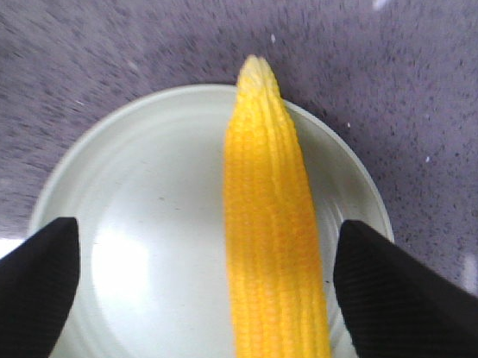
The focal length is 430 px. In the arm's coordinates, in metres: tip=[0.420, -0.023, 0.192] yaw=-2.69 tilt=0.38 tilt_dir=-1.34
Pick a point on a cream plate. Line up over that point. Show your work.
Cream plate: at (138, 182)
Going straight down, the gripper lands at: (190, 192)
Error right in the picture: about -0.030 m
Error up in the picture: about 0.005 m
Picture right, in the arm's axes = (cos(yaw), sin(yaw)) = (cos(-2.69), sin(-2.69)) = (-0.900, -0.436)
Picture up, in the arm's axes = (-sin(yaw), cos(yaw)) = (0.436, -0.900)
Move = error right * picture right + error up * picture up = -0.030 * (-0.900, -0.436) + 0.005 * (0.436, -0.900) = (0.029, 0.009) m
Target = tip + move = (0.420, -0.023) + (0.029, 0.009) = (0.449, -0.014) m
Length of the move = sqrt(0.029^2 + 0.009^2) = 0.030 m
Already lined up (within 0.02 m)? 0.030 >= 0.02, so no
